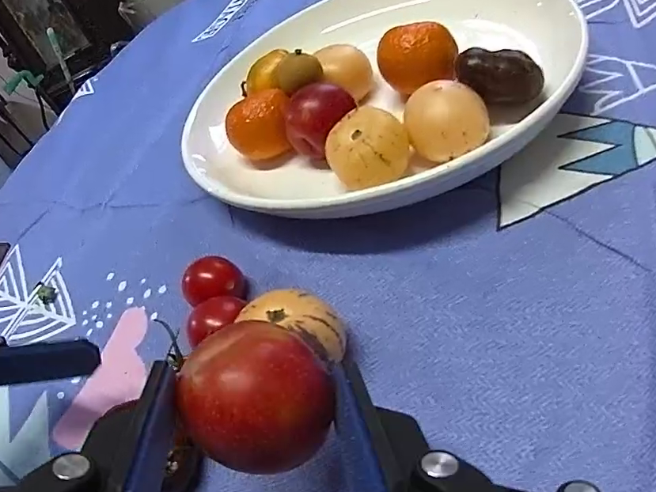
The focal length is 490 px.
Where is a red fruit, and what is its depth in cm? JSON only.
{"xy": [252, 389], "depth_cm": 10.4}
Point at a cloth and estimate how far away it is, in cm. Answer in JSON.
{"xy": [595, 310], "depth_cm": 14.0}
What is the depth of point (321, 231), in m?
0.233
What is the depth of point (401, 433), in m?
0.089
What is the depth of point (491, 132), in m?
0.211
